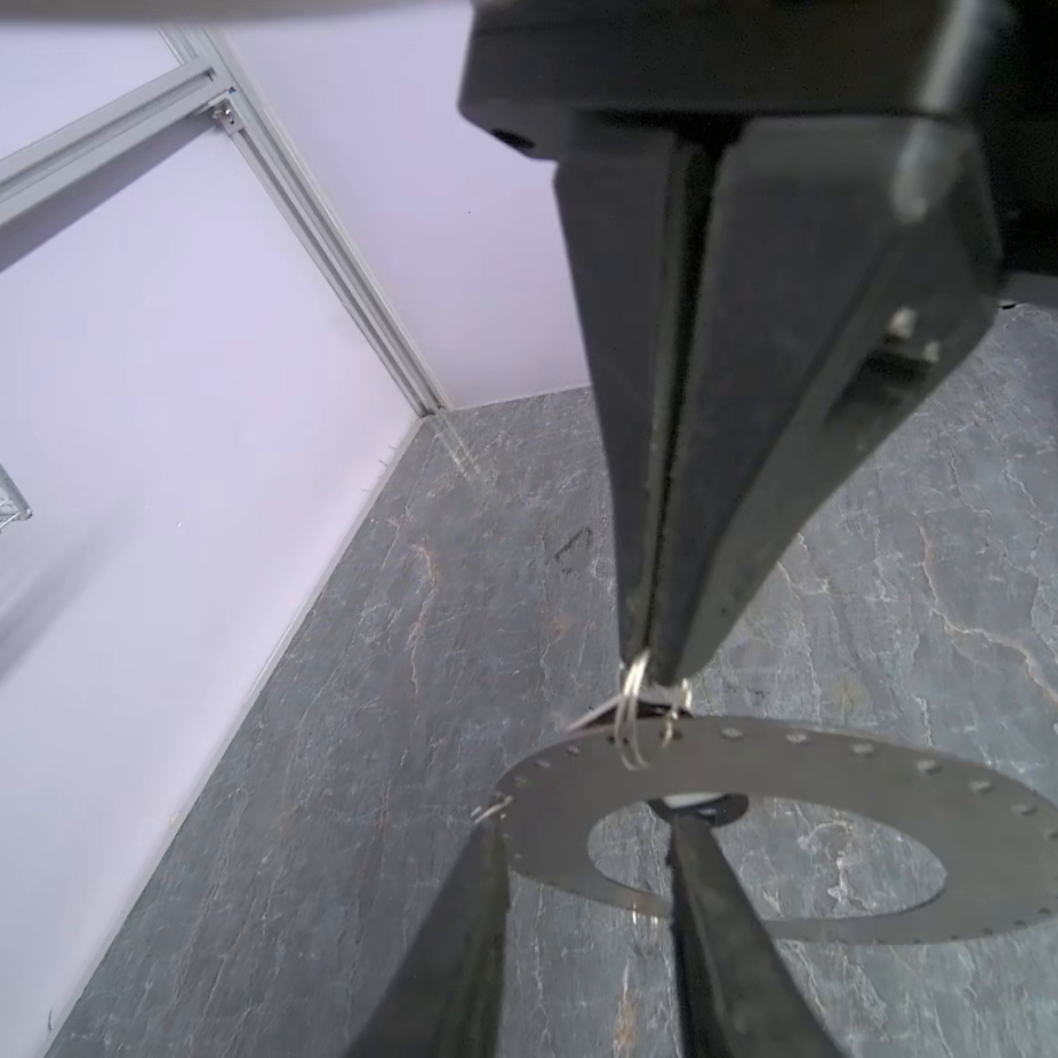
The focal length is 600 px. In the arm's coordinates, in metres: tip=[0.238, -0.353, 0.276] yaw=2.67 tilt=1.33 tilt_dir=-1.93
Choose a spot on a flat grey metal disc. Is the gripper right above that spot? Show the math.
Flat grey metal disc: at (1002, 805)
Where the gripper would land: below the picture
Error right in the picture ≈ 0.067 m
Error up in the picture ≈ 0.008 m
Picture right, in the arm's axes = (cos(yaw), sin(yaw)) = (cos(2.67), sin(2.67)) = (-0.891, 0.454)
Picture up, in the arm's axes = (-sin(yaw), cos(yaw)) = (-0.454, -0.891)
Move = error right × picture right + error up × picture up = 0.067 × (-0.891, 0.454) + 0.008 × (-0.454, -0.891) = (-0.063, 0.023) m
Goal = tip + move = (0.238, -0.353) + (-0.063, 0.023) = (0.175, -0.330) m
Length of the move = √((-0.063)² + 0.023²) = 0.067 m
Lined up (within 0.02 m)? 0.067 ≥ 0.02, so no
